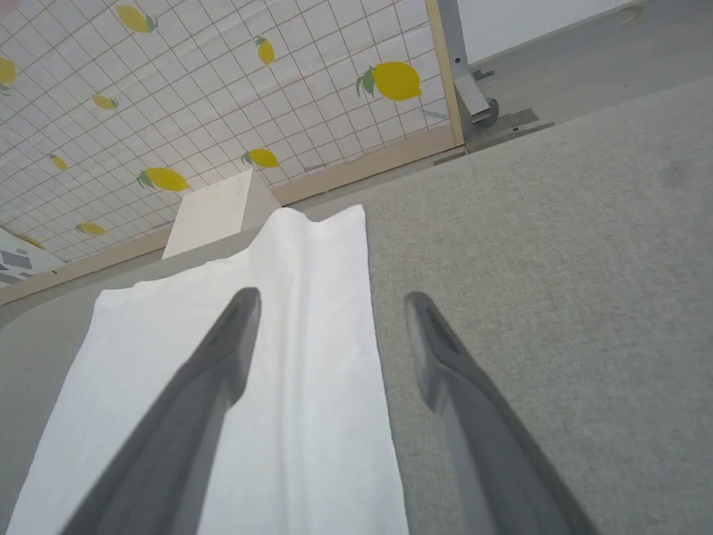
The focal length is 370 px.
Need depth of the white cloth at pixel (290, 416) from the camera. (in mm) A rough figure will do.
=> 222
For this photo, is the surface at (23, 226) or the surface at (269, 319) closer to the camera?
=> surface at (269, 319)
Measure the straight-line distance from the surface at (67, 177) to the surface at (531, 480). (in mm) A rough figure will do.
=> 1128
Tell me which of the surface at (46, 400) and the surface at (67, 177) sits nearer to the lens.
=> surface at (46, 400)
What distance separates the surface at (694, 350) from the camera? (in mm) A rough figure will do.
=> 173
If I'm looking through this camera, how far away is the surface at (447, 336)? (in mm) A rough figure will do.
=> 96
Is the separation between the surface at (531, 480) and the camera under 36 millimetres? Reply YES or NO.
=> NO
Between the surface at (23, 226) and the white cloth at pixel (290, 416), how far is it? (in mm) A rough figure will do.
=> 1235
